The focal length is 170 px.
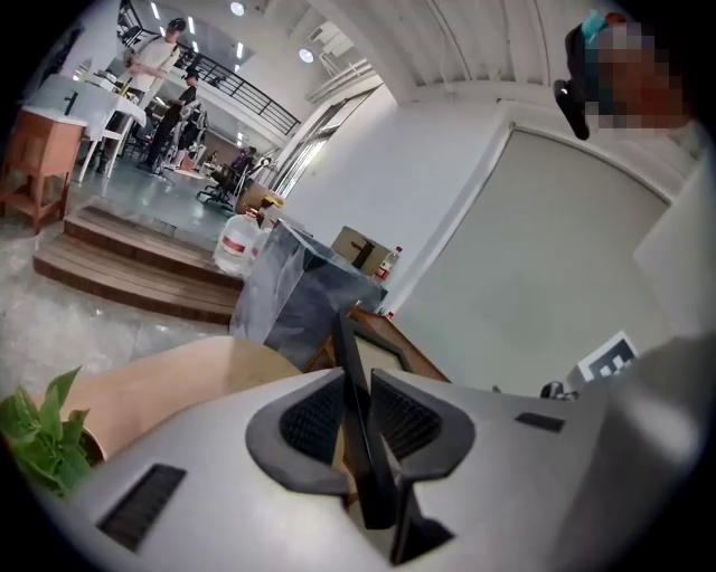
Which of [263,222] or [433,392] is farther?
[263,222]

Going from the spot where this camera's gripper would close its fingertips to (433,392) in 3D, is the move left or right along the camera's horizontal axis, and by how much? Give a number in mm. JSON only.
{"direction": "right", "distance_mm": 25}

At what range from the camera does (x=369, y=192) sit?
1270 mm

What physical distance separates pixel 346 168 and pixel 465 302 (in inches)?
68.28

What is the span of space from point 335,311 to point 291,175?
14.566 feet

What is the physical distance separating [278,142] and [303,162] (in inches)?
94.91

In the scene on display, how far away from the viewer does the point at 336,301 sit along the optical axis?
697 mm

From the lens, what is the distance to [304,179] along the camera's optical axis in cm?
225.0

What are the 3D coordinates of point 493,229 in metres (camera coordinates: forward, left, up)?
(0.829, -0.816, 0.341)

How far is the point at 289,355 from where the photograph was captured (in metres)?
0.71

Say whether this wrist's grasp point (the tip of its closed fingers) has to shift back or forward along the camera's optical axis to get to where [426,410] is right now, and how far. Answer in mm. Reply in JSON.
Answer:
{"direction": "back", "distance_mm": 52}

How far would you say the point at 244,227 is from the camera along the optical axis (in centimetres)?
110.1

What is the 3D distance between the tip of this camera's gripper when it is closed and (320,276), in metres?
0.50

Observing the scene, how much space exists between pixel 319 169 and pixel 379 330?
2347mm

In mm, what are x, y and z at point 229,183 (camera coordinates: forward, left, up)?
(2015, 1987, 1594)

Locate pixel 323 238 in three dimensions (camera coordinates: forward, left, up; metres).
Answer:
(1.471, 0.307, 0.429)

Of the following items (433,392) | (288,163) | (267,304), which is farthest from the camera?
(288,163)

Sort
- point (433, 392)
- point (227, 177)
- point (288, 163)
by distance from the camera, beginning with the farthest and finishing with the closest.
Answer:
point (288, 163) → point (227, 177) → point (433, 392)

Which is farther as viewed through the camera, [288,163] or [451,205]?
[288,163]

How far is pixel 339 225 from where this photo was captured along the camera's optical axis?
4.554 ft

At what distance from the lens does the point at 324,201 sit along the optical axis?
1.66 metres

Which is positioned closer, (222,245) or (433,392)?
(433,392)

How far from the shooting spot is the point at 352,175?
1.49m

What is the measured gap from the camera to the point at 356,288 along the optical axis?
0.73 metres

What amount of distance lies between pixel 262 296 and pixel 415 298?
85.6 centimetres

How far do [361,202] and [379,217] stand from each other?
11.05 inches

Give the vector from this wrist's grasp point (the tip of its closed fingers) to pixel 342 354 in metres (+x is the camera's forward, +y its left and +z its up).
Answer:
(0.012, 0.019, 0.001)
